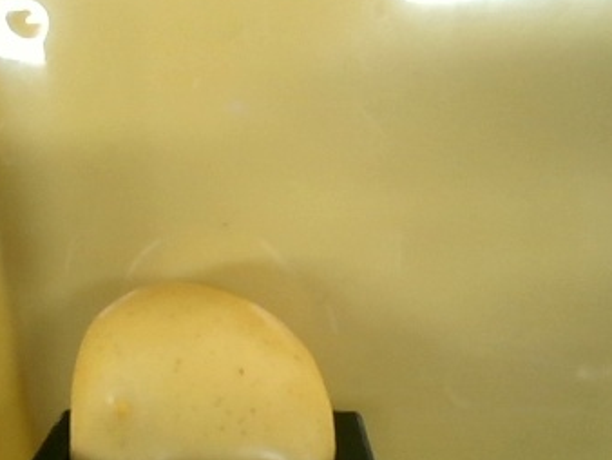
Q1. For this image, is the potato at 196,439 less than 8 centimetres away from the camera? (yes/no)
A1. no

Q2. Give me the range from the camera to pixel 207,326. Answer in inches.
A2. 5.9 inches

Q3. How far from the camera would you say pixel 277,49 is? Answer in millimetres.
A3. 159 millimetres

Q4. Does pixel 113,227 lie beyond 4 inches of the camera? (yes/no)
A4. yes

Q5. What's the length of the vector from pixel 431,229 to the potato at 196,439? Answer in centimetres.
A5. 7.3 centimetres

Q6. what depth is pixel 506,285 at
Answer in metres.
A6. 0.173 metres

